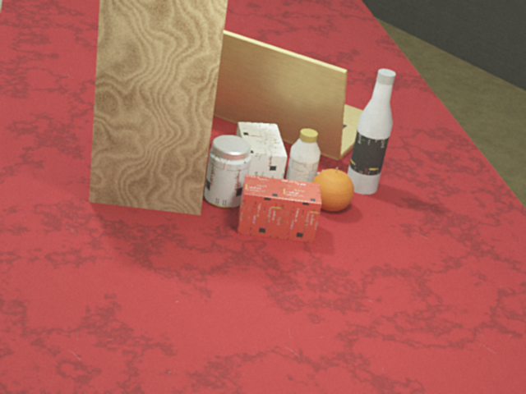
[request] How far is the laptop @ column 284, row 93 located from the box @ column 279, row 208? Report lengths in meters. A rough figure will do.
[reply] 0.3
[request] how far away is the jar @ column 227, row 171 from the camera in this shot
Report lengths in meters. A rough figure will do.
[reply] 1.5
[request] camera distance: the laptop @ column 284, row 93 less than pixel column 106, row 174? (yes/no)
[reply] no
[request] Which is at a greater distance from the camera, pixel column 284, row 143 or the box @ column 279, row 208?
[reply] pixel column 284, row 143
[request] What is the depth value of the bottle @ column 304, row 158? Report lengths in meters. A rough figure will do.
[reply] 1.6
[request] I'd like the distance from the camera to pixel column 492, row 172. Report lengths in meters. A rough figure will do.
[reply] 1.9
[request] How far does the camera sit from pixel column 103, row 129? Report lengths in meters. A rough figure will do.
[reply] 1.5
[request] Could you estimate how far pixel column 236, row 190 is from the camera? Report lengths in meters. A rough figure will do.
[reply] 1.6
